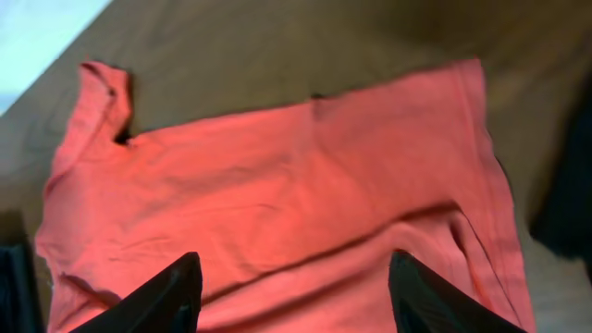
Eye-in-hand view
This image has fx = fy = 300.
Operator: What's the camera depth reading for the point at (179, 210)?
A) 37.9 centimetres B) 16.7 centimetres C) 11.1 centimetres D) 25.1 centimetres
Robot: A
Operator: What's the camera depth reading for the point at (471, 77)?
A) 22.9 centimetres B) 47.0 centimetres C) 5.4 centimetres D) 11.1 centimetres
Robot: A
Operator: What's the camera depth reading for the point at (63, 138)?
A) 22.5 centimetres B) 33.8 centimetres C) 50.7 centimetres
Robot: C
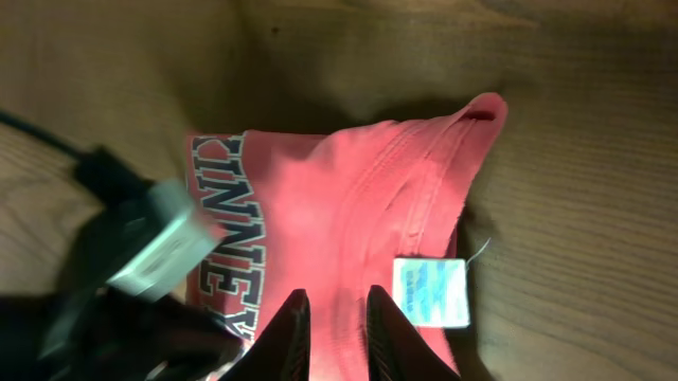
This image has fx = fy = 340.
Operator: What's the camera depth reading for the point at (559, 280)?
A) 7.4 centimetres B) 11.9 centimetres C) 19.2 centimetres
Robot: C
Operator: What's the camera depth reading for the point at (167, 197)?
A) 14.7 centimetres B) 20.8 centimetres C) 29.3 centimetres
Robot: A
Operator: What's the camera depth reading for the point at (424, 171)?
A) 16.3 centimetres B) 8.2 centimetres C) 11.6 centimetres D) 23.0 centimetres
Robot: A
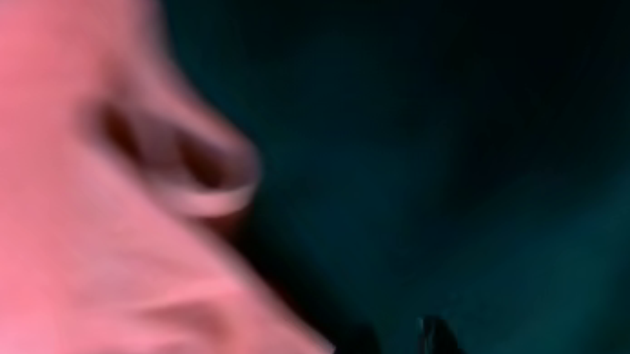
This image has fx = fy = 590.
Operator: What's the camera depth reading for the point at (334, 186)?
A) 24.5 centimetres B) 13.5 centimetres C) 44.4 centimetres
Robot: B
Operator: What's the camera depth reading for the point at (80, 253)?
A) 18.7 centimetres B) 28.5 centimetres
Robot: A
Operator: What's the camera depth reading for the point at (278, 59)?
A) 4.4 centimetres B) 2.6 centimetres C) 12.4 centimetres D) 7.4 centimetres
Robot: C
